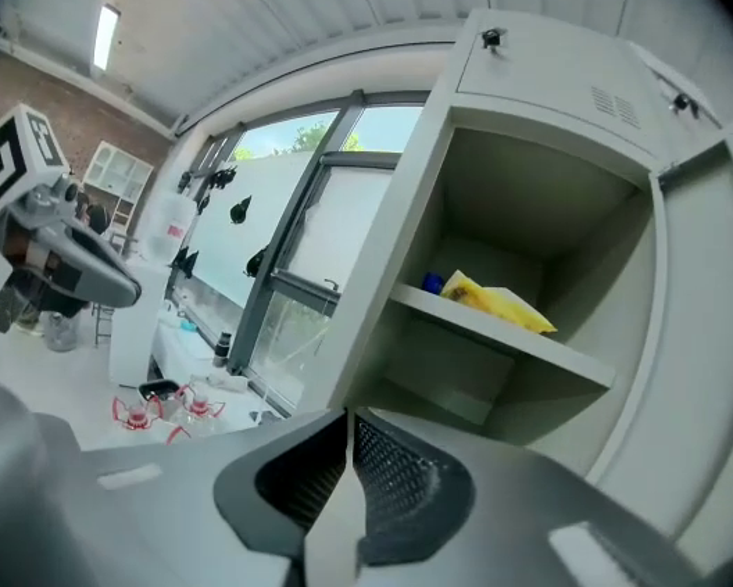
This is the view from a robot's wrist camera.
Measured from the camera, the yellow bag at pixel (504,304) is 8.4 inches away.
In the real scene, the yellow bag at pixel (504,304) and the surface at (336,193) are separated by 46.6 inches, point to point.
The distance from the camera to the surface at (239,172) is 67.3 inches.
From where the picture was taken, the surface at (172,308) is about 60.3 inches away.
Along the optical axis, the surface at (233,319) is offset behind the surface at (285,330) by 8.2 inches.
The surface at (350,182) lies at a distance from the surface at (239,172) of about 54.0 inches.
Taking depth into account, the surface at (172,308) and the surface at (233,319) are 33.9 inches apart.
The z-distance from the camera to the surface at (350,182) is 45.6 inches.
